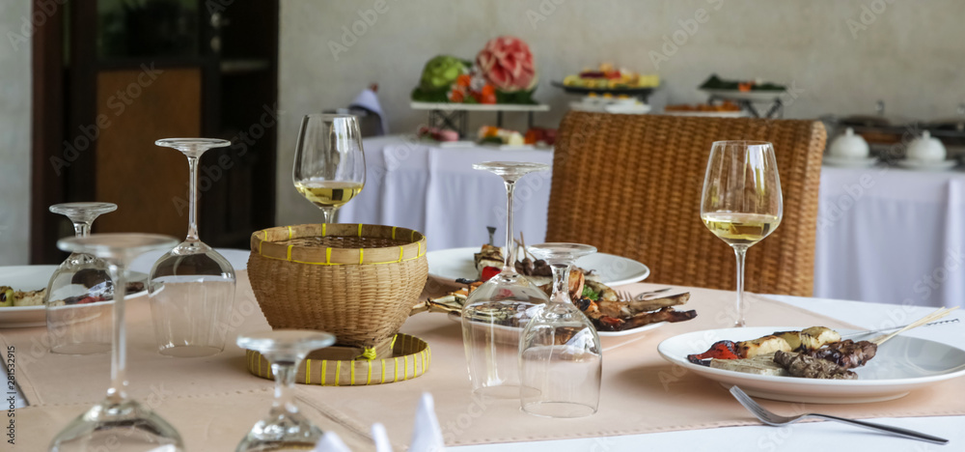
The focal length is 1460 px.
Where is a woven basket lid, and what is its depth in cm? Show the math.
Pixel: (355, 370)
Edge pixels: (251, 372), (430, 360)
Apparent size = √((430 - 251)² + (372 - 360)²) = 179 px
True size ≈ 16.3 cm
Depth = focal length × true size / apparent size = 1460 × 16.3 / 179 = 132.9 cm
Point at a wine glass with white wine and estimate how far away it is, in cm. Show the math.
Pixel: (741, 199)
Edge pixels: (739, 324), (743, 141)
Apparent size = √((743 - 739)² + (324 - 141)²) = 183 px
True size ≈ 18.6 cm
Depth = focal length × true size / apparent size = 1460 × 18.6 / 183 = 148.4 cm
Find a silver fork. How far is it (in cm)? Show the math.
Pixel: (786, 421)
Edge pixels: (730, 392), (947, 440)
Apparent size = √((947 - 730)² + (440 - 392)²) = 222 px
True size ≈ 18.8 cm
Depth = focal length × true size / apparent size = 1460 × 18.8 / 222 = 123.6 cm
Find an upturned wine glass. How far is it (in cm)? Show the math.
Pixel: (499, 306)
Edge pixels: (491, 395), (514, 161)
Apparent size = √((514 - 491)² + (395 - 161)²) = 235 px
True size ≈ 21.5 cm
Depth = focal length × true size / apparent size = 1460 × 21.5 / 235 = 133.6 cm
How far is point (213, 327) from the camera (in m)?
1.438
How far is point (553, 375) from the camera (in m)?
1.271
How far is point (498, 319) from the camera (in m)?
1.343
